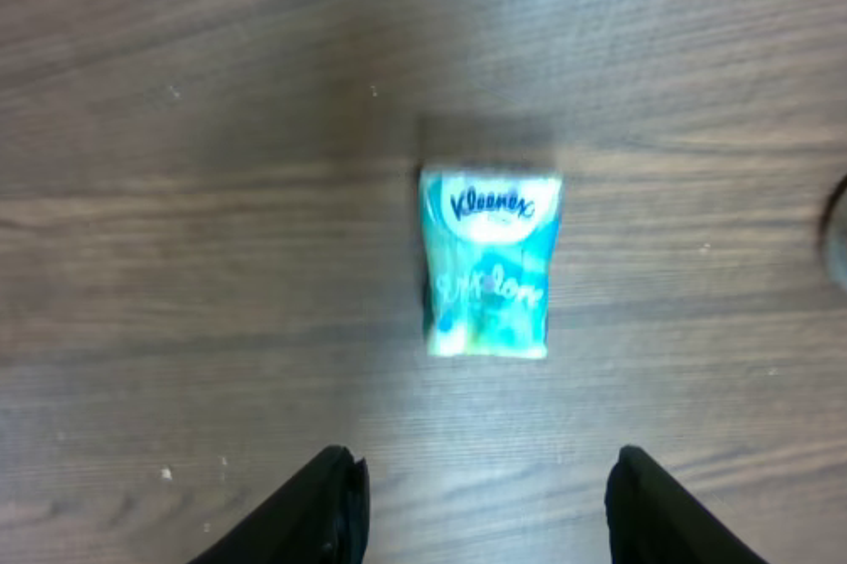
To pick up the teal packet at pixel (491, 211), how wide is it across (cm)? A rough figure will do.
4
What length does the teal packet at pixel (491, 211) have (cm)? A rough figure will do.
7
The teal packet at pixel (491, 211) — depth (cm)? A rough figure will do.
19
